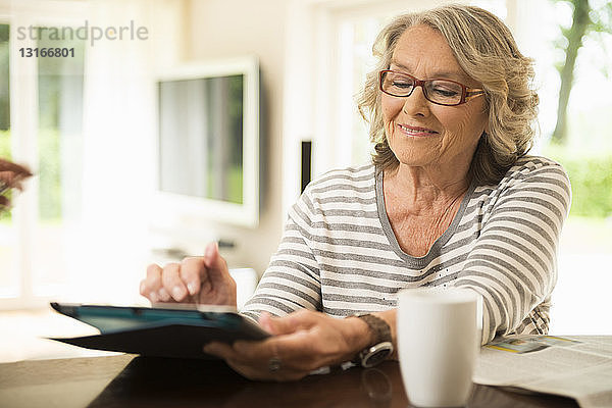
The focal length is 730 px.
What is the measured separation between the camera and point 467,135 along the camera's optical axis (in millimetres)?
1428

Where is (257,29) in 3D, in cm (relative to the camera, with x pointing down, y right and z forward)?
(-103, -29, 430)

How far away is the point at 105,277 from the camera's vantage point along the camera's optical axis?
5215 mm

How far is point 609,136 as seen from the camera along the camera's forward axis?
4.40 meters

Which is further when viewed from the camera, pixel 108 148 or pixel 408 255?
pixel 108 148

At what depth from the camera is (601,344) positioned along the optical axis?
3.59 feet

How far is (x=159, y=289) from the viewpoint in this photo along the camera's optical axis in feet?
3.50

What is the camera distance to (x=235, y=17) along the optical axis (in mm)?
4547

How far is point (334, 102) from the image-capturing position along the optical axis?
403cm

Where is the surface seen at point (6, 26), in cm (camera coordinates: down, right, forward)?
(-122, -205, 502)

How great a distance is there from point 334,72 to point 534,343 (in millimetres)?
3082

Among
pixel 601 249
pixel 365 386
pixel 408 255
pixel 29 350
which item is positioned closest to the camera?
pixel 365 386

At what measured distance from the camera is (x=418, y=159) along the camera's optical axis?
1395 millimetres

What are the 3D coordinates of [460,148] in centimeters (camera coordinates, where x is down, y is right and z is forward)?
(-11, 30, 142)

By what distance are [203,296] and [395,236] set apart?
1.48ft

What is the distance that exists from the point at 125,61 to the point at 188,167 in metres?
1.01

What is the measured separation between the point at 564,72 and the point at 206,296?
3879 millimetres

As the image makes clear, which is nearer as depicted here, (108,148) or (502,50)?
(502,50)

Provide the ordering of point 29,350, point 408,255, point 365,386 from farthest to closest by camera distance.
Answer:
point 29,350, point 408,255, point 365,386

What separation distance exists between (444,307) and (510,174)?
2.20 ft

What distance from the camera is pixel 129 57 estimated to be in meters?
5.20

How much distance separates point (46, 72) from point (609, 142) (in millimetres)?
3774

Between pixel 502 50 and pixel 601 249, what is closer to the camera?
pixel 502 50
